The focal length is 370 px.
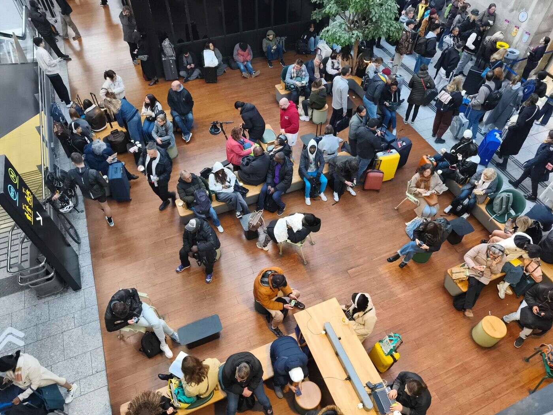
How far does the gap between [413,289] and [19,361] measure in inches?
240

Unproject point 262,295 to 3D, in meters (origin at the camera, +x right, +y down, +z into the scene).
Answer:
(-0.21, 1.32, 5.51)

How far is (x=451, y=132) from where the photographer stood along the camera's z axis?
957cm

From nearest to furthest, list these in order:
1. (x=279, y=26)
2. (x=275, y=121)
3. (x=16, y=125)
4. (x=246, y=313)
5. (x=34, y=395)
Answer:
(x=34, y=395), (x=246, y=313), (x=16, y=125), (x=275, y=121), (x=279, y=26)

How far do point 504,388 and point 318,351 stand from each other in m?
3.00

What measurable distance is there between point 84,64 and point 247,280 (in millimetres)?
9720

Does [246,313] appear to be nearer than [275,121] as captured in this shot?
Yes

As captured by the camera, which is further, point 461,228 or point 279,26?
point 279,26

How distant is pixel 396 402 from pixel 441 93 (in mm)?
7063

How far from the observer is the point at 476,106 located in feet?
29.0

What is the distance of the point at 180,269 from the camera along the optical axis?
6.84m

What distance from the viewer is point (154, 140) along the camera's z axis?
812cm

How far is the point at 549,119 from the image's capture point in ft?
33.1

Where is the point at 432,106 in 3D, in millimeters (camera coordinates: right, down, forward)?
(4496, -2929, 10582)

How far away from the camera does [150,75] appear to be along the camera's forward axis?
36.7 feet

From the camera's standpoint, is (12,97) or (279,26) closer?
(12,97)

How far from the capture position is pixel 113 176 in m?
7.52

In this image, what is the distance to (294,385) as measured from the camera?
16.6 feet

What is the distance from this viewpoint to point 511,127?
27.3ft

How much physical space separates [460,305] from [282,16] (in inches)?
400

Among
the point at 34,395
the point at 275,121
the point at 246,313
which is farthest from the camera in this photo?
the point at 275,121

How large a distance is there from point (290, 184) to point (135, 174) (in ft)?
12.5

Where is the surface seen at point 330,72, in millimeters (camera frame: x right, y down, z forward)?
(1487, -3703, 10044)
